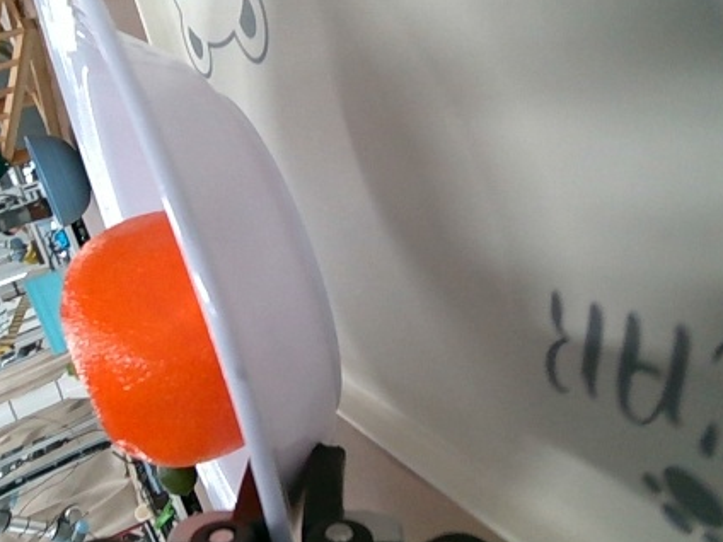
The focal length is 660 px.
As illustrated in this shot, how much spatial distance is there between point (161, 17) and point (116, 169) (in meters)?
0.120

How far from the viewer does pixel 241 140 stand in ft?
0.488

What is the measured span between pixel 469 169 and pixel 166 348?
89 mm

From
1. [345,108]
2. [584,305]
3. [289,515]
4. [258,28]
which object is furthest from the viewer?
[258,28]

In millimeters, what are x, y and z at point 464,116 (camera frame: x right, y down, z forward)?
(26, -39, 165)

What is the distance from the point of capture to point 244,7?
0.808 feet

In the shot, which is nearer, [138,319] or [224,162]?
[224,162]

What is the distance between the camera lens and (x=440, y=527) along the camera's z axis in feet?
0.925

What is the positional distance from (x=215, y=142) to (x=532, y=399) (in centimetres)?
11.1

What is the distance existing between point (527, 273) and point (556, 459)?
2.22 inches

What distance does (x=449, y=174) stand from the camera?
180mm

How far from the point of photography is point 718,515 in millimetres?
144

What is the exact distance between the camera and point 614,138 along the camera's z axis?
5.08 inches

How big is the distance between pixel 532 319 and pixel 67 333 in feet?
0.401

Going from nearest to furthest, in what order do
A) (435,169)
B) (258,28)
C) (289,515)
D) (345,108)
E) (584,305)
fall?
(289,515)
(584,305)
(435,169)
(345,108)
(258,28)

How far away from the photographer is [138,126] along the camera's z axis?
0.114m

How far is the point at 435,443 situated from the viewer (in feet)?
0.817

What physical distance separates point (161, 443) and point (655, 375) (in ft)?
0.389

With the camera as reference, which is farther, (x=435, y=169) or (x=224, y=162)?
(x=435, y=169)

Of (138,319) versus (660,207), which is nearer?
(660,207)

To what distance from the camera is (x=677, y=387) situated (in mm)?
140

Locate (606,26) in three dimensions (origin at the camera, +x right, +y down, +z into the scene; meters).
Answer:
(0.045, -0.045, 0.121)

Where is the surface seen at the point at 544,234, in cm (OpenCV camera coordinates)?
(4.3, -0.9, 15.7)
